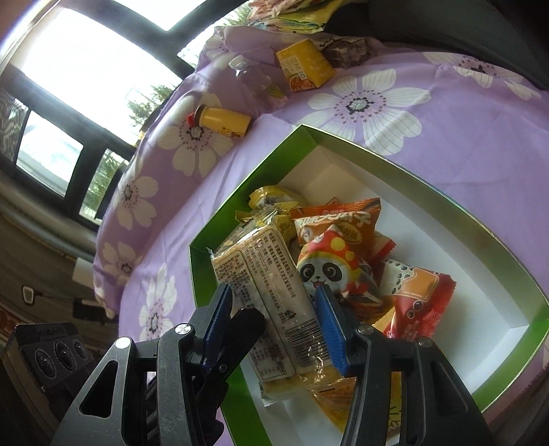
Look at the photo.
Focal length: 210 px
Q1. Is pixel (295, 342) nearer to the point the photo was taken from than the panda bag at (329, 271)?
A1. Yes.

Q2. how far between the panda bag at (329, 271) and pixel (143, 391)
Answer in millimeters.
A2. Somewhere around 132 millimetres.

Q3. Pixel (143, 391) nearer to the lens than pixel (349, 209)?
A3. Yes.

